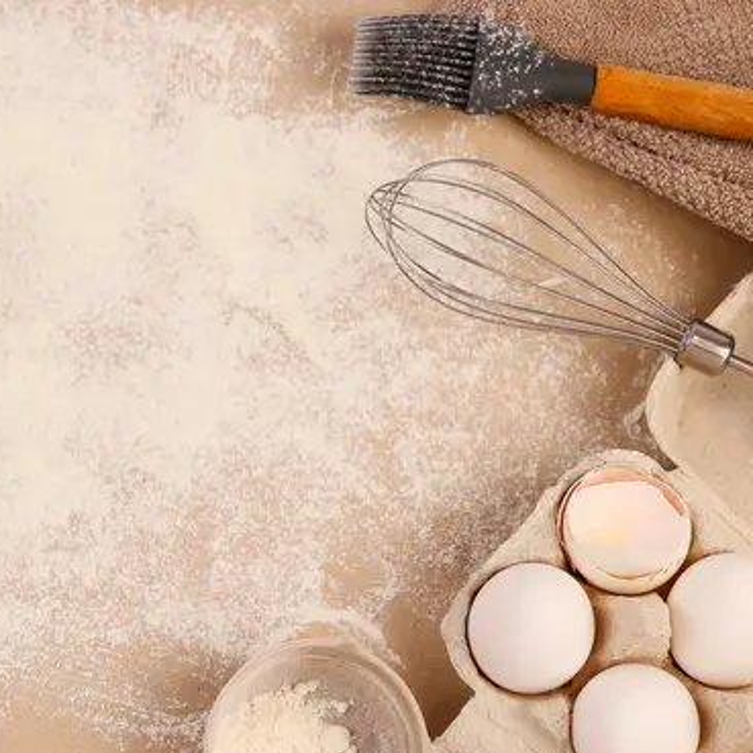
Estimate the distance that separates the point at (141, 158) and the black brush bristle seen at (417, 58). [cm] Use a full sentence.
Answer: From the point at (141, 158) to the black brush bristle seen at (417, 58) it is 10.5 centimetres.
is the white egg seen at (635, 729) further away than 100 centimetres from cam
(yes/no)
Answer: no
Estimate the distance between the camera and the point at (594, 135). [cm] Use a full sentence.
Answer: Along the camera's viewing axis, the point at (594, 135) is 68.4 centimetres out.
